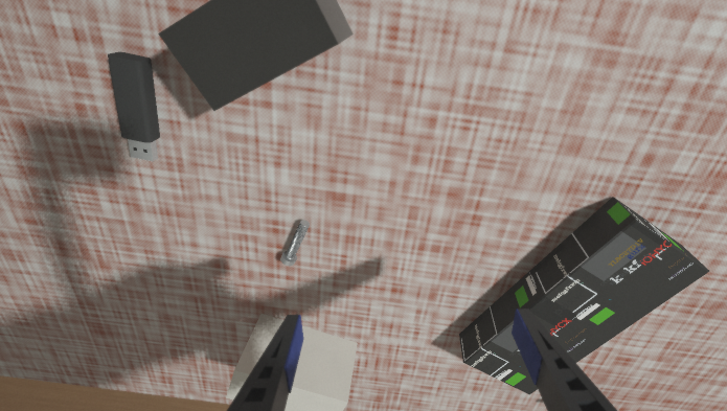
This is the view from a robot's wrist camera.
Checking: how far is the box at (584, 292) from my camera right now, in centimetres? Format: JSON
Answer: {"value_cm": 19.2}
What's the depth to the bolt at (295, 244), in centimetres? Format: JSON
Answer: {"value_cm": 22.1}
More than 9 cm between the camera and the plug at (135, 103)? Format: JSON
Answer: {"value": true}
